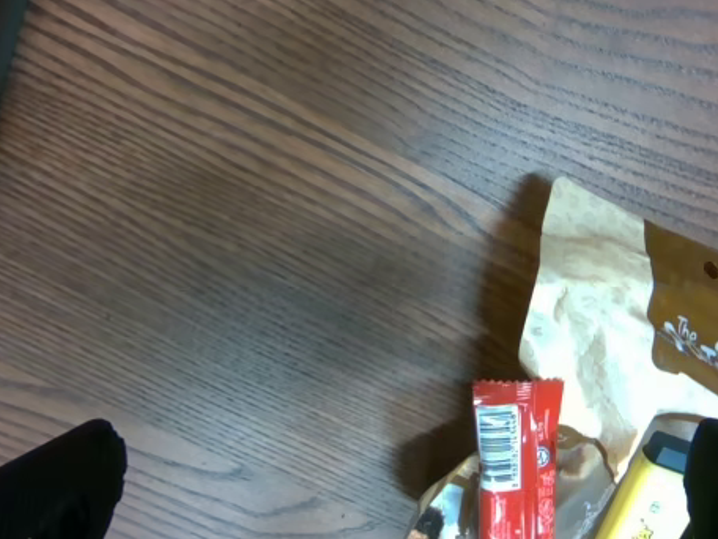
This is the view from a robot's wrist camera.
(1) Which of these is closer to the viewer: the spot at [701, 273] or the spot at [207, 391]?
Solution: the spot at [701, 273]
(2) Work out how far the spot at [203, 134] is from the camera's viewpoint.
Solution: 8.3 in
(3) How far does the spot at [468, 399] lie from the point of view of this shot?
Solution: 9.2 in
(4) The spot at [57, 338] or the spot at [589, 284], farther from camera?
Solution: the spot at [57, 338]
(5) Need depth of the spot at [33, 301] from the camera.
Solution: 9.1 in
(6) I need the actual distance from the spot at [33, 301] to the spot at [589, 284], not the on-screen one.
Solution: 9.0 in
